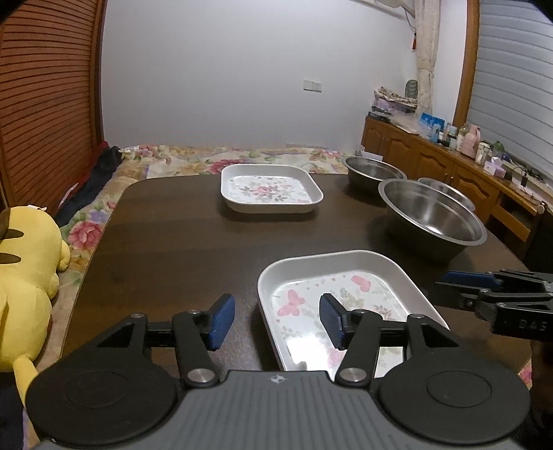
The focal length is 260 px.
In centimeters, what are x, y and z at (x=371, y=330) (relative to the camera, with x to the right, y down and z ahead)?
(3.2, 3.2, 8.3)

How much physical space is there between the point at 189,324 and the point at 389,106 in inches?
90.22

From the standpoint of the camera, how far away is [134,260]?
23.4cm

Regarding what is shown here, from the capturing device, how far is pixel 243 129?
1.939 m

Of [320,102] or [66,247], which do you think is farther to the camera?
[320,102]

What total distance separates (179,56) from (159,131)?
0.626 m

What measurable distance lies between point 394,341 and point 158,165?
1207 millimetres

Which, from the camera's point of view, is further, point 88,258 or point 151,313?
point 88,258

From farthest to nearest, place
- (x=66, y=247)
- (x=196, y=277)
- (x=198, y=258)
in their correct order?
(x=66, y=247), (x=198, y=258), (x=196, y=277)

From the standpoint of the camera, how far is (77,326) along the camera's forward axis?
0.158 m

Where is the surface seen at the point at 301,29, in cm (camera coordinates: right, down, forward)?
(16.5, -166.3, 152.3)

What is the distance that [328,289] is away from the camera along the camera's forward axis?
22.7 cm

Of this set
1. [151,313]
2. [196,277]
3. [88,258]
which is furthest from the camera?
[88,258]

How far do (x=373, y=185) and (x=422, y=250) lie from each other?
0.161 meters

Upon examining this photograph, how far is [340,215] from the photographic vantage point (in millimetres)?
355

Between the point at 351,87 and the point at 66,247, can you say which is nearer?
the point at 66,247

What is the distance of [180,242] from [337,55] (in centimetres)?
219.1

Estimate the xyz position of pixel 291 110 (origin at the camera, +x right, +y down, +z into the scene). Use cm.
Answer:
(8.9, -106.5, 193.7)

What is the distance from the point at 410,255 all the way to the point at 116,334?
31.5 centimetres

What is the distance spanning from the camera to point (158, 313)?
7.42 inches

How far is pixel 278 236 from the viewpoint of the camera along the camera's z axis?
0.969ft

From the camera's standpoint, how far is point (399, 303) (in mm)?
219

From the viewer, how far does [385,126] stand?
185.2 centimetres
